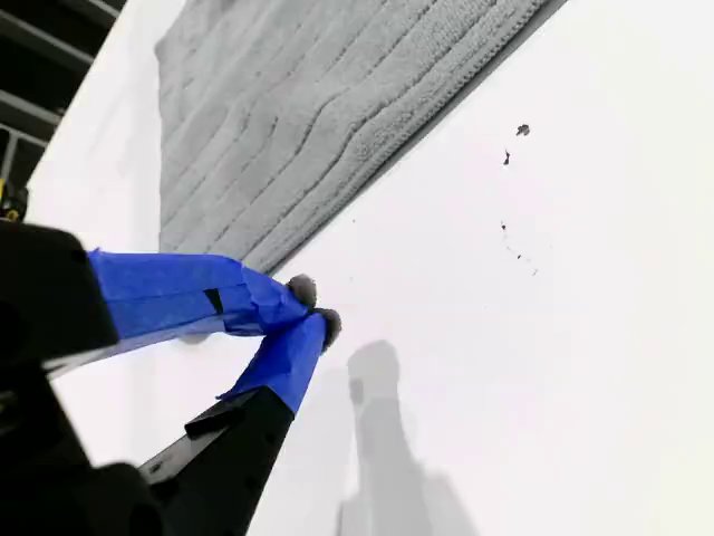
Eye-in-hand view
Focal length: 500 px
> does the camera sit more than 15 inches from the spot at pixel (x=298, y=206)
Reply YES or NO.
NO
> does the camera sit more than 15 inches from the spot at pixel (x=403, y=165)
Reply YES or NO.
NO
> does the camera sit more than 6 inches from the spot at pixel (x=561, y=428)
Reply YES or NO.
NO
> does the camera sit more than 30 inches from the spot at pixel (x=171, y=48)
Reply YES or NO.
NO
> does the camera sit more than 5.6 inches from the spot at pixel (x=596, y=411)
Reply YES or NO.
NO
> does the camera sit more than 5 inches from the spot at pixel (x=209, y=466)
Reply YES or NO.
NO
